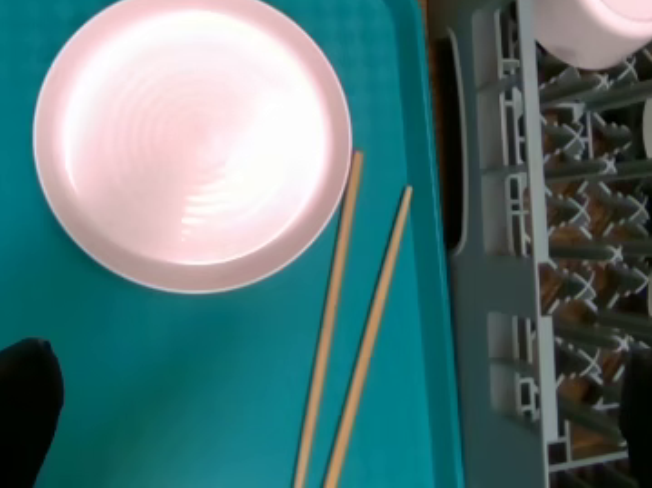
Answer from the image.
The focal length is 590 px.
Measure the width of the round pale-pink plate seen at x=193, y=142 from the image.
18.7 cm

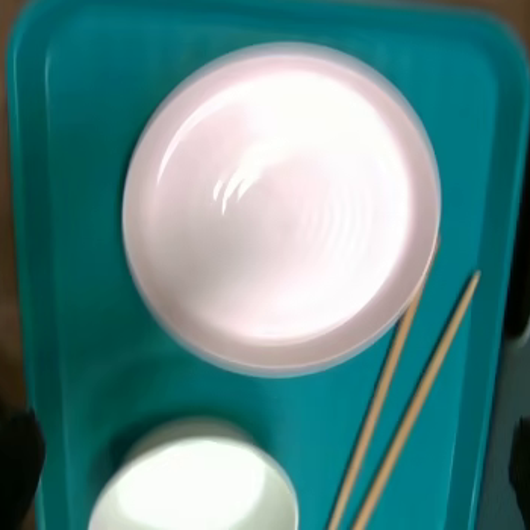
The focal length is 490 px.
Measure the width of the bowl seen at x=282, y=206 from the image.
18.7 cm

